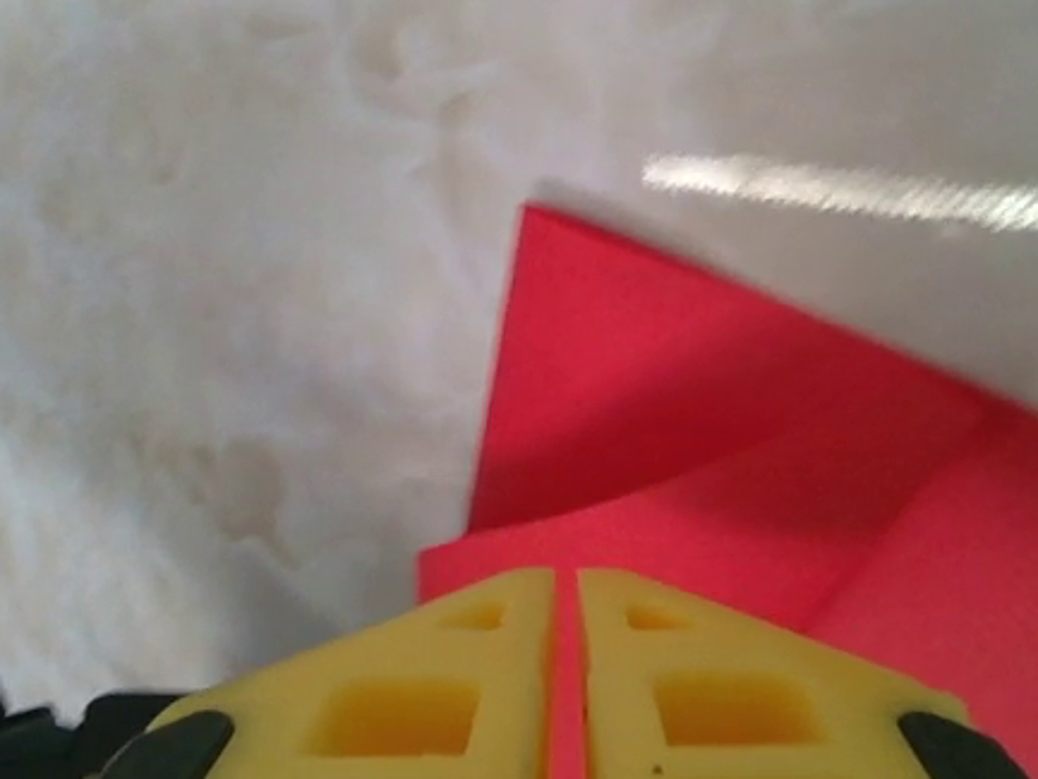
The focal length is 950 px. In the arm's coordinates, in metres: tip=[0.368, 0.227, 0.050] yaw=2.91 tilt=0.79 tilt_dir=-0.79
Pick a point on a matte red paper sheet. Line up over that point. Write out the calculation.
Matte red paper sheet: pixel (698, 437)
Spot straight below the gripper: (771, 507)
Offset right in the picture: about -0.011 m
Offset up in the picture: about 0.008 m
Picture right, in the arm's axes = (cos(yaw), sin(yaw)) = (cos(2.91), sin(2.91)) = (-0.973, 0.230)
Picture up, in the arm's axes = (-sin(yaw), cos(yaw)) = (-0.230, -0.973)
Move = offset right * picture right + offset up * picture up = -0.011 * (-0.973, 0.230) + 0.008 * (-0.230, -0.973) = (0.009, -0.010) m
Goal = tip + move = (0.368, 0.227) + (0.009, -0.010) = (0.377, 0.217) m
Length of the move = sqrt(0.009^2 + (-0.010)^2) = 0.013 m
Lined up before the move (within 0.02 m)? 0.013 < 0.02, so yes
